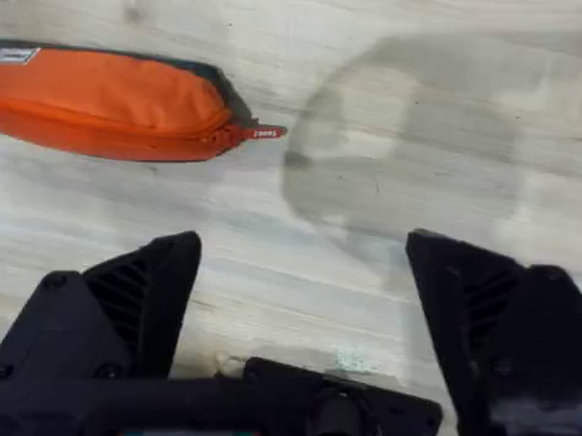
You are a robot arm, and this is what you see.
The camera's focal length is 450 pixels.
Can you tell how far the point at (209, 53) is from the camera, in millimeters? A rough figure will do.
380

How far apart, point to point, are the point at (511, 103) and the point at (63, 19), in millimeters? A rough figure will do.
379

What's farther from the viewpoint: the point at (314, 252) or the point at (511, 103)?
point at (314, 252)

